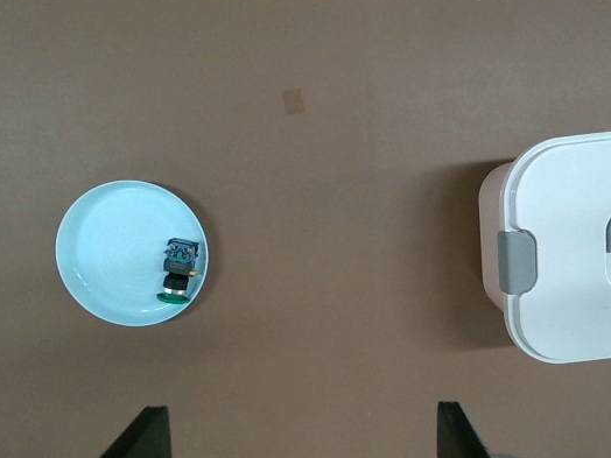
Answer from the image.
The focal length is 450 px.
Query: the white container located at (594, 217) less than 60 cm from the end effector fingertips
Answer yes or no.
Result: yes
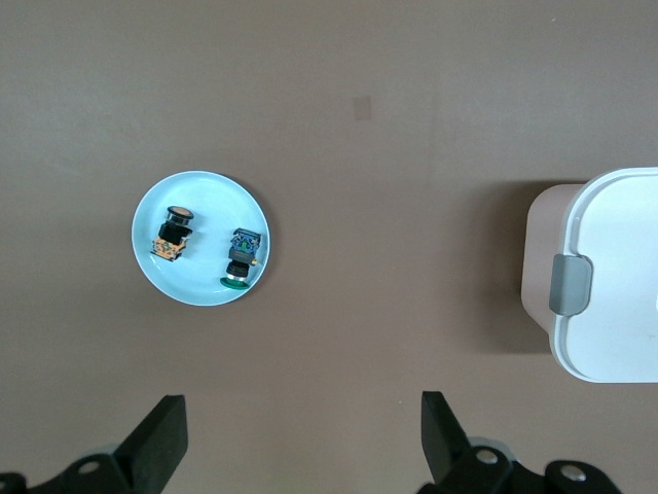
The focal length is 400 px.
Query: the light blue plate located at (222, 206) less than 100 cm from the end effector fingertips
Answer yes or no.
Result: yes
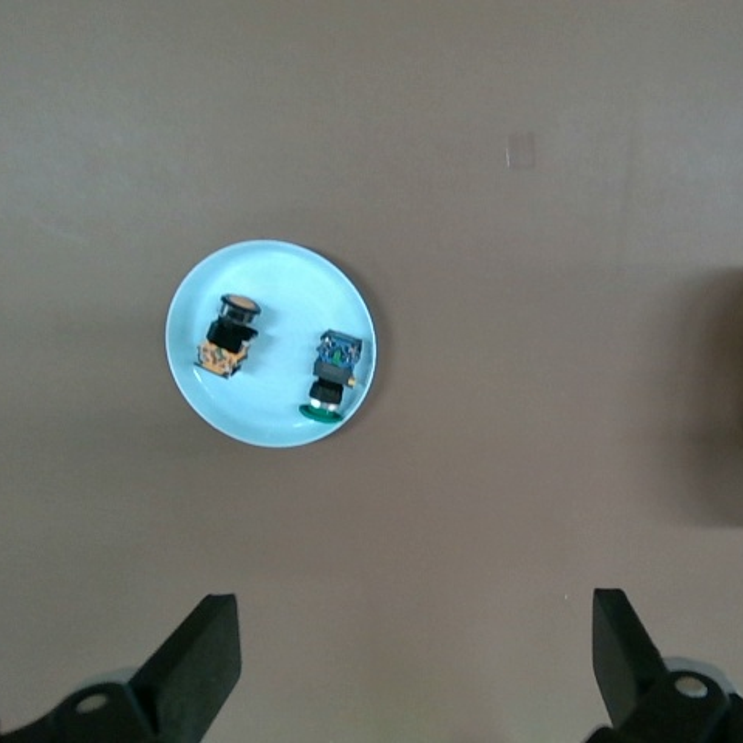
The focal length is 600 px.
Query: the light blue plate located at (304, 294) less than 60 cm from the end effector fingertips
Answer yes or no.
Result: yes
